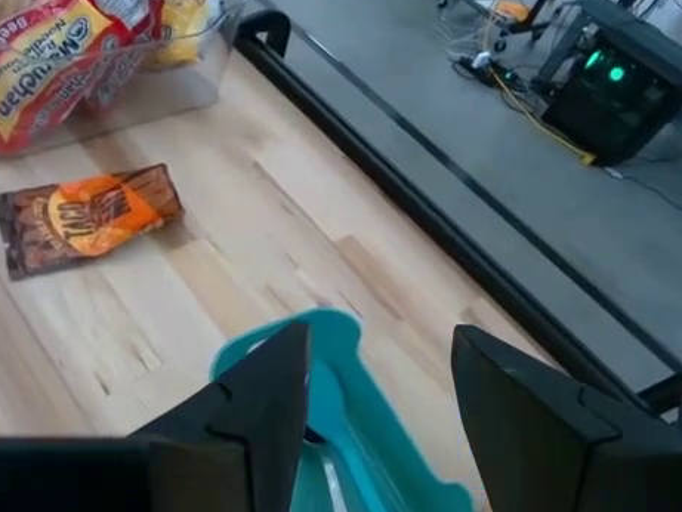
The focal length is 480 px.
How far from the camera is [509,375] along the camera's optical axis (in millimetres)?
77

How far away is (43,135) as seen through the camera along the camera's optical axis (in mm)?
383

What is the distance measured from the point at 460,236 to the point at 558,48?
115.88 inches

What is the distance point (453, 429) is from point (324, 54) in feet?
8.229

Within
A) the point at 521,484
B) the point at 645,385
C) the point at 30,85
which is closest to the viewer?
the point at 521,484

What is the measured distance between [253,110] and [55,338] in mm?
306

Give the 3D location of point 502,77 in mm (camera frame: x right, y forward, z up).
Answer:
(1006, 3003, 1112)

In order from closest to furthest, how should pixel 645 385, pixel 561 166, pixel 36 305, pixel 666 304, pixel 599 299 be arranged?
1. pixel 36 305
2. pixel 645 385
3. pixel 599 299
4. pixel 666 304
5. pixel 561 166

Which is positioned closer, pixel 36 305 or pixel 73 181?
pixel 36 305

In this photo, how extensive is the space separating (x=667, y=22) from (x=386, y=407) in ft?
11.190

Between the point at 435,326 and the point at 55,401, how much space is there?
11.04 inches

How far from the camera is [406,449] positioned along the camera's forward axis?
295mm

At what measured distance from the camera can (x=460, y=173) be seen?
2235 mm

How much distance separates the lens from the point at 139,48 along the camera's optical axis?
37.8cm

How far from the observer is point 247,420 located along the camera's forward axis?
6.3cm

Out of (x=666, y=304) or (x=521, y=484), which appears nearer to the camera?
(x=521, y=484)

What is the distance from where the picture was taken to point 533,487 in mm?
71

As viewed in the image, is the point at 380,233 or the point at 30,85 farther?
the point at 380,233

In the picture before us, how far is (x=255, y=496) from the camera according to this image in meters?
0.063

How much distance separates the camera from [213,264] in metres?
0.374

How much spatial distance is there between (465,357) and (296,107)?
48.5 centimetres

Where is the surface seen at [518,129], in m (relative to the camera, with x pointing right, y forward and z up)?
(0.998, 2.704, 0.710)

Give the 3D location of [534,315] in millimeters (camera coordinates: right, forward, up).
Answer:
(174, 432, -54)
